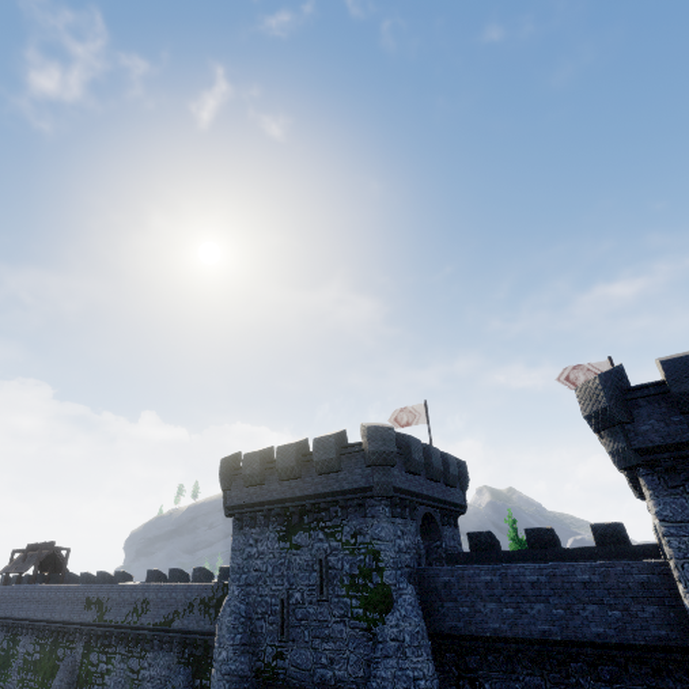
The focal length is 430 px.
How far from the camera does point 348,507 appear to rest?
2117 centimetres

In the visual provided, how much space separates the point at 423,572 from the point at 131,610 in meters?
22.6

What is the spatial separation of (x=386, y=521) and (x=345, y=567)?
9.27 ft

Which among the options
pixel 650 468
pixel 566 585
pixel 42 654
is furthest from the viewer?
pixel 42 654

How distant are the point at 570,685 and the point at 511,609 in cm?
287

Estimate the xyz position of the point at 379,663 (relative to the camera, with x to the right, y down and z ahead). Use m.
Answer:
(1.33, 12.91, 17.81)

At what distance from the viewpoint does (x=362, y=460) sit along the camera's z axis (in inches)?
833

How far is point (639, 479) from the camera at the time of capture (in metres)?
16.0

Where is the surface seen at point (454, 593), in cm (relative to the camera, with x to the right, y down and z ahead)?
(480, 1118, 1996)

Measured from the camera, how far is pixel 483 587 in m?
19.5

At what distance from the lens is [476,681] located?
18.8 meters

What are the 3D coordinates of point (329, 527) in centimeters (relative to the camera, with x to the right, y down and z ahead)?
(-83, 904, 2132)

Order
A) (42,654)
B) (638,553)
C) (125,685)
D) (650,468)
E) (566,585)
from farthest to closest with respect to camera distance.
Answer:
(42,654) > (125,685) > (638,553) > (566,585) > (650,468)

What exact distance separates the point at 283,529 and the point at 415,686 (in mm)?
8843

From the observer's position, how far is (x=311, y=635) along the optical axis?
19831mm

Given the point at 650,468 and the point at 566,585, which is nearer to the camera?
the point at 650,468

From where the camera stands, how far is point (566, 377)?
86.1 ft

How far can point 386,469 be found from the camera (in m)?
20.6

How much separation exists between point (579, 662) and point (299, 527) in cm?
1249

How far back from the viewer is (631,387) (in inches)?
645

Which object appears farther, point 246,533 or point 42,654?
point 42,654

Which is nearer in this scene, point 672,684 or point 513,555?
point 672,684

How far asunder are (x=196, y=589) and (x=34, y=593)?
21.9 meters
